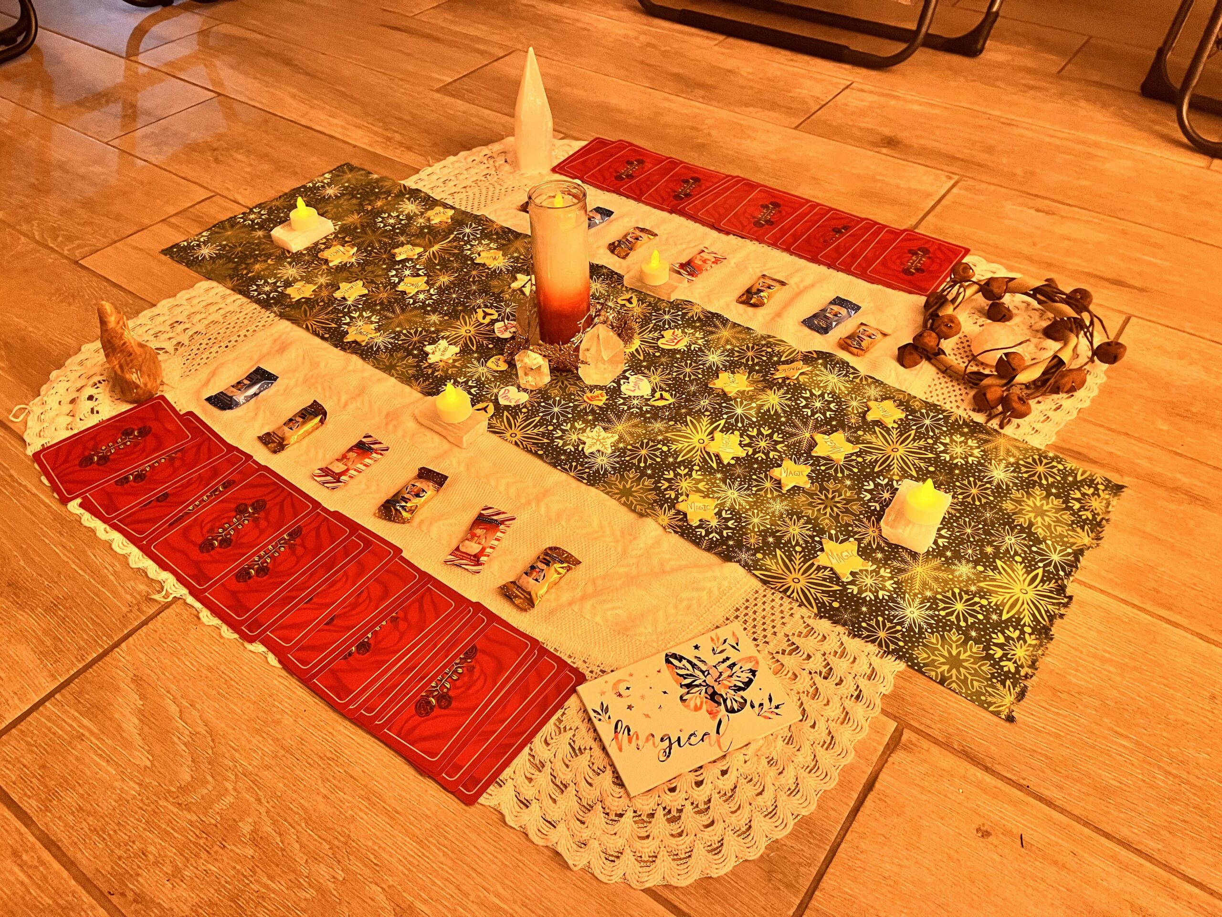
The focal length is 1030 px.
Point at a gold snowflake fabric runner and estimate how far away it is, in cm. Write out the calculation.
Position in the image: (700, 429)
Endpoints: (238, 217), (1067, 598)
Size in the image = √((1067 - 238)² + (598 - 217)²) = 912 px
Actual size ≈ 94.5 cm
Depth = focal length × actual size / size in the image = 1030 × 94.5 / 912 = 106.7 cm
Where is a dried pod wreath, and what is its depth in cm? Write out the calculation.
Position in the image: (1013, 365)
Endpoints: (903, 345), (1123, 352)
Size in the image = √((1123 - 903)² + (352 - 345)²) = 220 px
Actual size ≈ 23.8 cm
Depth = focal length × actual size / size in the image = 1030 × 23.8 / 220 = 111.4 cm
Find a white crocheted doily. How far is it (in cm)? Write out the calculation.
Position in the image: (568, 750)
Endpoints: (194, 287), (840, 764)
Size in the image = √((840 - 194)² + (764 - 287)²) = 803 px
Actual size ≈ 66.5 cm
Depth = focal length × actual size / size in the image = 1030 × 66.5 / 803 = 85.3 cm
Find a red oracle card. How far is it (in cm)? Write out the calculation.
Position in the image: (229, 529)
Endpoints: (163, 569), (297, 490)
Size in the image = √((297 - 163)² + (569 - 490)²) = 156 px
Actual size ≈ 14.9 cm
Depth = focal length × actual size / size in the image = 1030 × 14.9 / 156 = 98.4 cm
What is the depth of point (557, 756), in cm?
84.2
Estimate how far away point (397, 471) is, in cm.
104.3
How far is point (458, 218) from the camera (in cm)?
138.3
